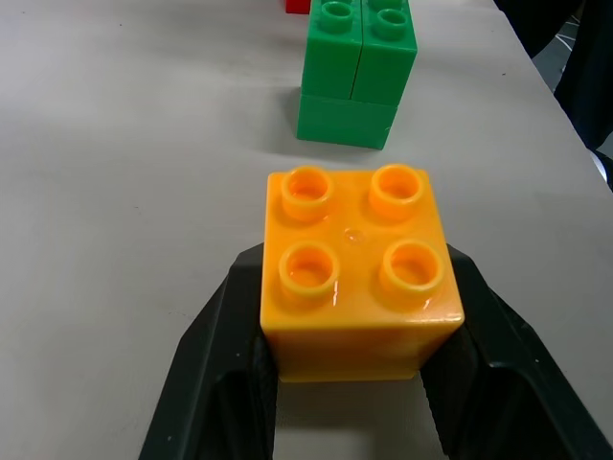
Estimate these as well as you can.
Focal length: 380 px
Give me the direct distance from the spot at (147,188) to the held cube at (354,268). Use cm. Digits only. 7.2
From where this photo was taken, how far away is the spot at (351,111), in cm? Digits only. 11.9
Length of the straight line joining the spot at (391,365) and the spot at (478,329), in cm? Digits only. 2.2
